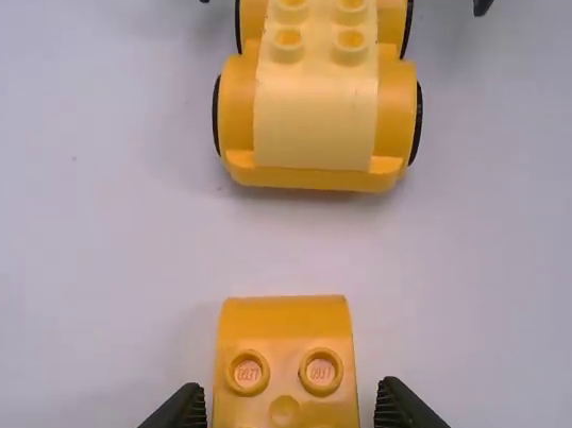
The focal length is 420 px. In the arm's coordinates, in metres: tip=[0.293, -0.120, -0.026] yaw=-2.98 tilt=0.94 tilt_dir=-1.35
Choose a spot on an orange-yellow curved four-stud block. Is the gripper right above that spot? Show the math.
Orange-yellow curved four-stud block: at (286, 409)
Spot straight below the gripper: (291, 403)
Offset right in the picture ~ 0.000 m
Offset up in the picture ~ -0.003 m
Picture right, in the arm's axes = (cos(yaw), sin(yaw)) = (cos(-2.98), sin(-2.98)) = (-0.987, -0.161)
Picture up, in the arm's axes = (-sin(yaw), cos(yaw)) = (0.161, -0.987)
Move = offset right * picture right + offset up * picture up = 0.000 * (-0.987, -0.161) + (-0.003) * (0.161, -0.987) = (0.000, 0.003) m
New position = tip + move = (0.293, -0.120) + (0.000, 0.003) = (0.293, -0.117) m
Distance to move = sqrt(0.000**2 + 0.003**2) = 0.003 m
Lined up (within 0.02 m)? 0.003 < 0.02, so yes
